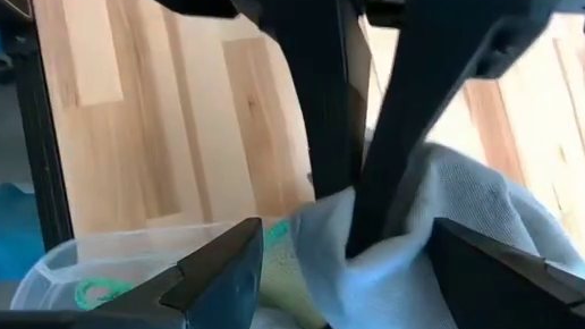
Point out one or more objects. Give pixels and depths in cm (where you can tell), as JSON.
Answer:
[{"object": "pale green towel", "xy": [279, 271]}, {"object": "grey towel", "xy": [474, 194], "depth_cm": 10.7}]

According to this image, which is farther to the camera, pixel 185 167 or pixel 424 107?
pixel 185 167

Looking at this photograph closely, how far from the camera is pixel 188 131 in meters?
0.314

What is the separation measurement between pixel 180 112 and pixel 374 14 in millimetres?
233

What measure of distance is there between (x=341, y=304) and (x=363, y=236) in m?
0.019

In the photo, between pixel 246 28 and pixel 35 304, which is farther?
pixel 246 28

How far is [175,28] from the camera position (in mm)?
325

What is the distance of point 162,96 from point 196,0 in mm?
183

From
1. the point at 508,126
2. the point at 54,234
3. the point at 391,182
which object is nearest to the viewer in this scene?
the point at 391,182

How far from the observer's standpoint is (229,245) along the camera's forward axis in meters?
0.084

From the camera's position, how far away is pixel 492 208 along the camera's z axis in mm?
105

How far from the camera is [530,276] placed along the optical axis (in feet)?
0.217

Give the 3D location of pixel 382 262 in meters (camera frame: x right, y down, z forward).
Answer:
(0.025, 0.027, 0.099)

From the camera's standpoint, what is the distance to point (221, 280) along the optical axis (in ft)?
0.235

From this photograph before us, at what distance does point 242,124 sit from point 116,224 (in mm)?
128

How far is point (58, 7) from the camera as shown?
31.5 cm

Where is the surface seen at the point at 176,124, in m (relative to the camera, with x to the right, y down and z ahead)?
(-0.096, -0.033, 0.314)

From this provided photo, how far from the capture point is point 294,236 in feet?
0.347
